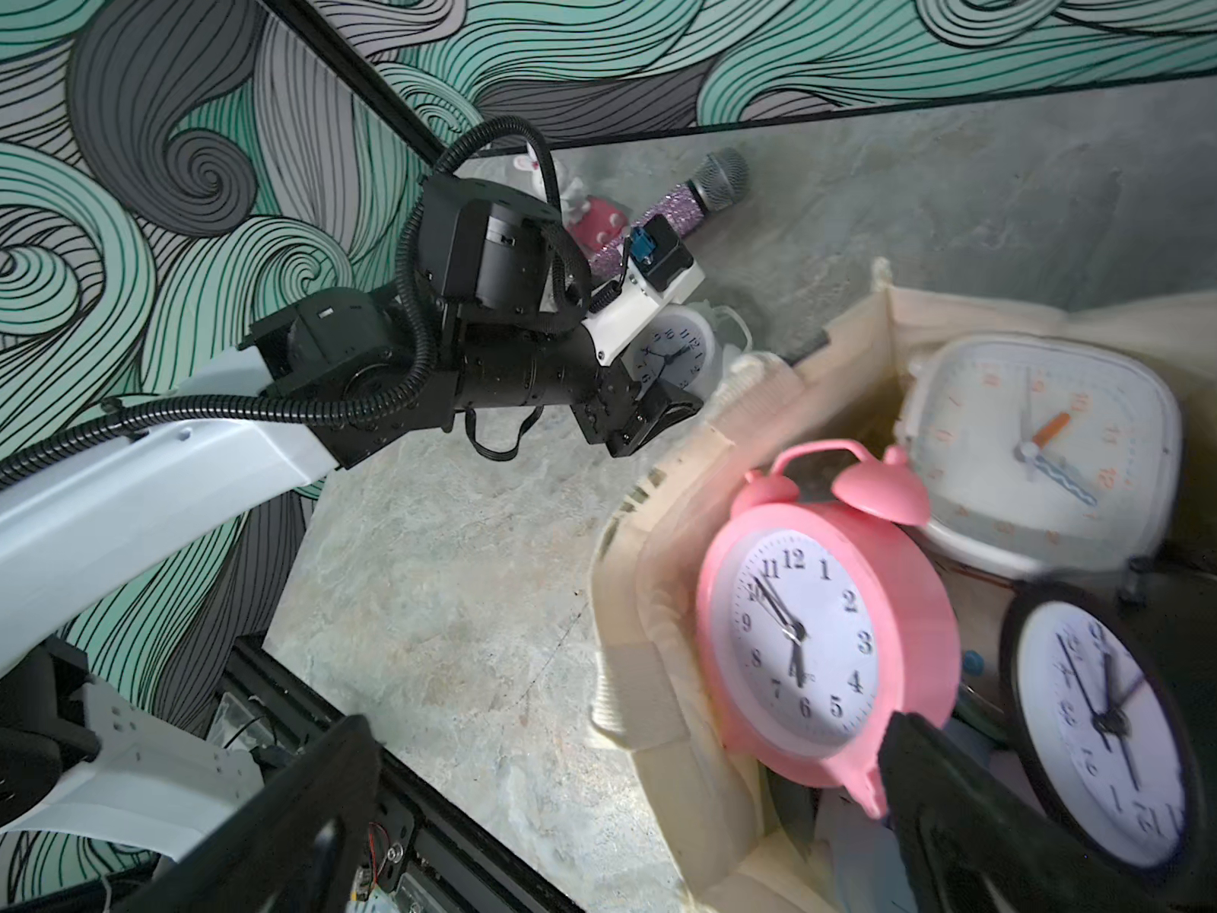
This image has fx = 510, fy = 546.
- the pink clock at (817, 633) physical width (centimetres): 10.7
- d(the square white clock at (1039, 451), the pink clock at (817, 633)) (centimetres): 10.9
